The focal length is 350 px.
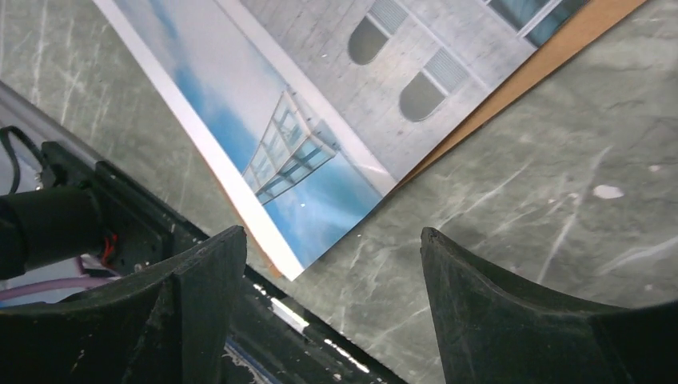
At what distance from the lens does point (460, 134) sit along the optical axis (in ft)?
0.48

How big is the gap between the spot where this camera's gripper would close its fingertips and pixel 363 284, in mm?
56

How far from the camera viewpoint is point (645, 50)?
0.12m

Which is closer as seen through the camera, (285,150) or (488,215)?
(488,215)

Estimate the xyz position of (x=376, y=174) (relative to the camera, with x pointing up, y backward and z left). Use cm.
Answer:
(0.8, -17.1, -1.5)

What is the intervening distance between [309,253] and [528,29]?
0.464 ft

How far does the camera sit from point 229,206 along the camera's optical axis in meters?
0.23

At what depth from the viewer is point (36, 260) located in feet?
0.85

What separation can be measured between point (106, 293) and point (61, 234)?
0.845ft

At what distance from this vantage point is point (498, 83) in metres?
0.14

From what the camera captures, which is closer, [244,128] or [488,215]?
[488,215]

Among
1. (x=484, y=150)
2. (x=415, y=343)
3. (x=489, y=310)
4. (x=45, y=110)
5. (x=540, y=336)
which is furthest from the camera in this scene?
(x=45, y=110)

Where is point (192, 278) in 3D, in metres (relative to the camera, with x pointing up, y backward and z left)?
(-0.025, -0.097, 0.043)

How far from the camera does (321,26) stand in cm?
16.9

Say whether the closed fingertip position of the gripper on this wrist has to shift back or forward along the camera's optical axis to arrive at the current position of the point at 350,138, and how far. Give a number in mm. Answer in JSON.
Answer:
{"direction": "forward", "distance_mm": 24}

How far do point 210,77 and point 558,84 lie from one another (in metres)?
0.19

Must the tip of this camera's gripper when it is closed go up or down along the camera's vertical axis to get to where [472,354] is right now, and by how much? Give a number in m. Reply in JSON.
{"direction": "down", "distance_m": 0.023}

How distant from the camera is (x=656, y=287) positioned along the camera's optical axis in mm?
125

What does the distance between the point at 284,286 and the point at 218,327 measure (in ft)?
0.35

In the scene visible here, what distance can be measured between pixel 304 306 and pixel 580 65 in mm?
186

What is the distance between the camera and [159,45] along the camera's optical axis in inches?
9.27

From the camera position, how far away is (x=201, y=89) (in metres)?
0.22

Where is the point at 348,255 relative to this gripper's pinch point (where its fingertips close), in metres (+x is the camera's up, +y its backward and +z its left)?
(-0.017, -0.043, -0.008)

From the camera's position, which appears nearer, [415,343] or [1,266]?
[415,343]

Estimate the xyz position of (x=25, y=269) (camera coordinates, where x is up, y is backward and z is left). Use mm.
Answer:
(-58, -254, 237)

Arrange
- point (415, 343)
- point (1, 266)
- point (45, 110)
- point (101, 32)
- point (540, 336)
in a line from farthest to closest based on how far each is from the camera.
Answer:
1. point (45, 110)
2. point (101, 32)
3. point (1, 266)
4. point (415, 343)
5. point (540, 336)

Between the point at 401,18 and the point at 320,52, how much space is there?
44 mm
